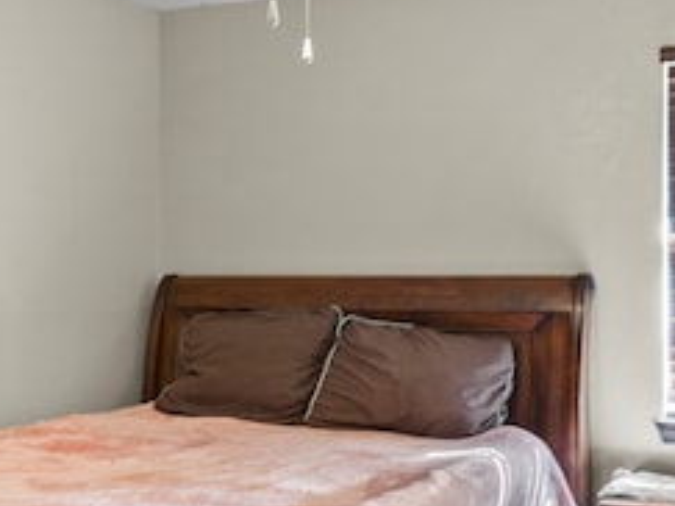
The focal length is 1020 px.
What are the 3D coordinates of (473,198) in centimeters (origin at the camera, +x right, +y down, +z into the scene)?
(47, -18, 344)

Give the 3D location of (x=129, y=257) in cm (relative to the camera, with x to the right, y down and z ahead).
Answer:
(-78, 2, 388)

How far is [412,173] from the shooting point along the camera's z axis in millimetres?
3552

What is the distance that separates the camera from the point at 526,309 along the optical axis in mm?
3248

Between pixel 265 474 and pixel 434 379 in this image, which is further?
pixel 434 379

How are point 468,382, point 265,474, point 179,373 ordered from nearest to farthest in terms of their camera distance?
point 265,474 → point 468,382 → point 179,373

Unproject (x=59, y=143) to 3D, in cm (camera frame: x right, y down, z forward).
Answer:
(-95, -37, 359)

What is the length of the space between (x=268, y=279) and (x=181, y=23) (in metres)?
1.07

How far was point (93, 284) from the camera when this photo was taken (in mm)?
3707

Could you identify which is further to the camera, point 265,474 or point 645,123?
point 645,123

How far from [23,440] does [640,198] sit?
198 centimetres

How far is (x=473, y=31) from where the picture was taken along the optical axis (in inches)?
137

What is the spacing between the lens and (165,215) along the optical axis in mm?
4037

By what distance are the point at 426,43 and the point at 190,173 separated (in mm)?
1066

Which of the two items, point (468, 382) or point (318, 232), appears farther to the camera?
point (318, 232)

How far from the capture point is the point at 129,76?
3.91 meters

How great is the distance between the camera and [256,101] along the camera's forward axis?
12.7 ft

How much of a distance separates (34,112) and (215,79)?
74cm

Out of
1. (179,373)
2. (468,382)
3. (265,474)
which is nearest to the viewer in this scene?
(265,474)

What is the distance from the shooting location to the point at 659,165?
10.4ft

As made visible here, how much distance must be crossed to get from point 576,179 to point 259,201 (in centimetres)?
120

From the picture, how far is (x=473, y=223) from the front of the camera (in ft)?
11.3

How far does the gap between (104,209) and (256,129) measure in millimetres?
631
